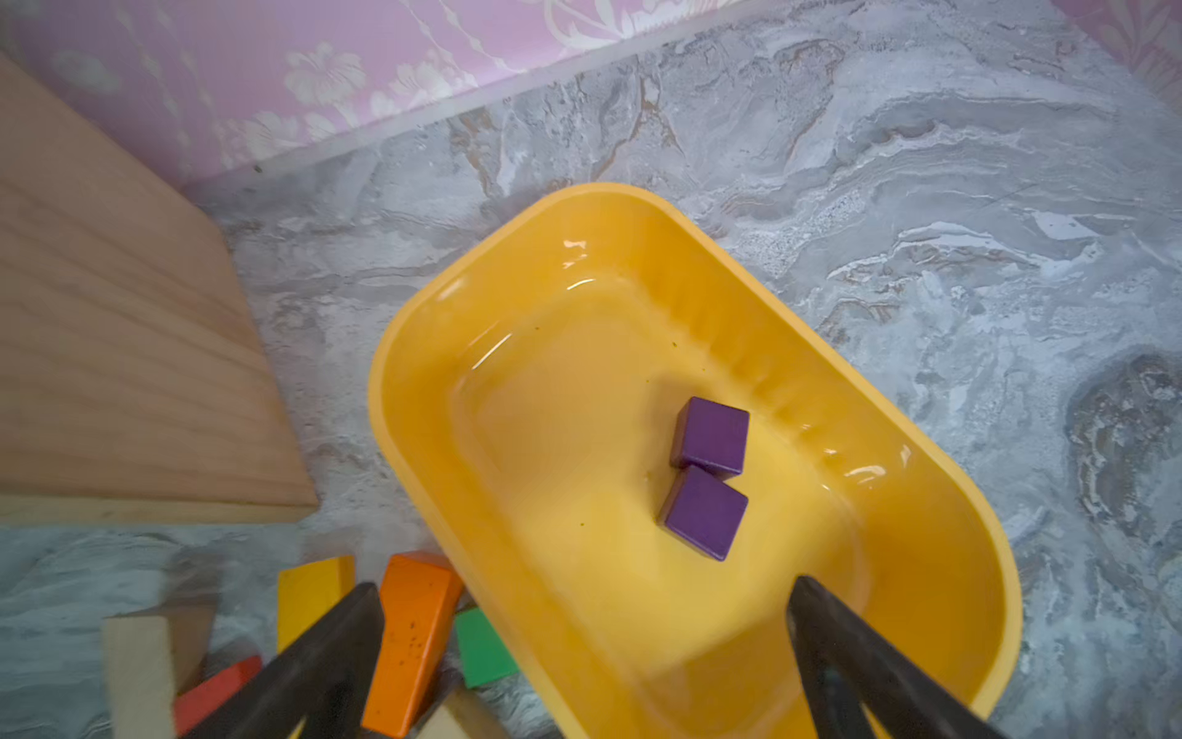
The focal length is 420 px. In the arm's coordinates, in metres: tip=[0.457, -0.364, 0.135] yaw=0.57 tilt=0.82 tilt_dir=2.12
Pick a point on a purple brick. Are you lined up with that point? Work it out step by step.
Purple brick: at (703, 509)
Where the gripper would land, going straight down: (580, 559)
Error right in the image ≈ 0.054 m
Error up in the image ≈ 0.021 m
Image right, in the arm's axes = (cos(yaw), sin(yaw)) = (cos(0.57), sin(0.57)) = (0.842, 0.540)
Image up, in the arm's axes = (-sin(yaw), cos(yaw)) = (-0.540, 0.842)
Move = error right × image right + error up × image up = 0.054 × (0.842, 0.540) + 0.021 × (-0.540, 0.842) = (0.034, 0.047) m
New position = tip + move = (0.457, -0.364) + (0.034, 0.047) = (0.491, -0.317) m
Distance to move = √(0.034² + 0.047²) = 0.058 m
Lined up (within 0.02 m)? 0.058 ≥ 0.02, so no
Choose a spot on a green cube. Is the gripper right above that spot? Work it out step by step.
Green cube: at (486, 660)
Where the gripper would land, going straight down: (580, 559)
Error right in the image ≈ -0.042 m
Error up in the image ≈ -0.037 m
Image right, in the arm's axes = (cos(yaw), sin(yaw)) = (cos(0.57), sin(0.57)) = (0.842, 0.540)
Image up, in the arm's axes = (-sin(yaw), cos(yaw)) = (-0.540, 0.842)
Move = error right × image right + error up × image up = -0.042 × (0.842, 0.540) + (-0.037) × (-0.540, 0.842) = (-0.015, -0.054) m
New position = tip + move = (0.457, -0.364) + (-0.015, -0.054) = (0.442, -0.418) m
Distance to move = √((-0.015)² + (-0.054)²) = 0.056 m
Lined up (within 0.02 m)? 0.056 ≥ 0.02, so no
